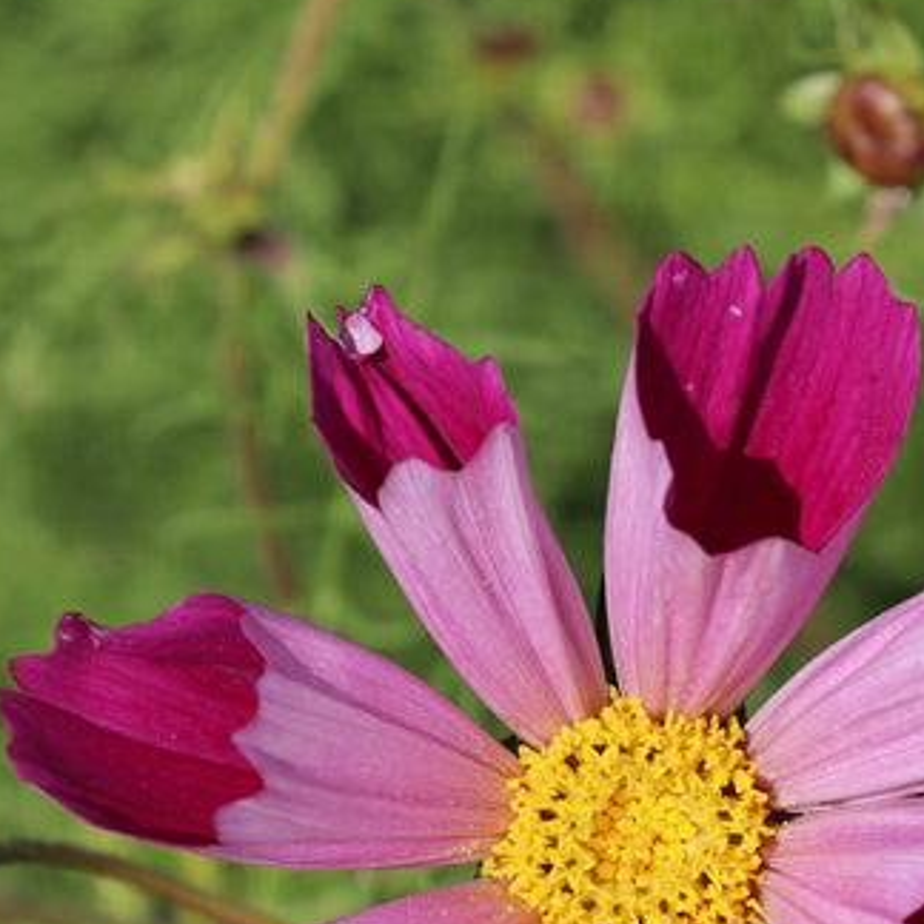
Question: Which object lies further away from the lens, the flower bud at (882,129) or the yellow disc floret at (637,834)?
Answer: the flower bud

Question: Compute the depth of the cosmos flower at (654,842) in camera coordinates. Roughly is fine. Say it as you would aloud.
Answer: eighteen centimetres

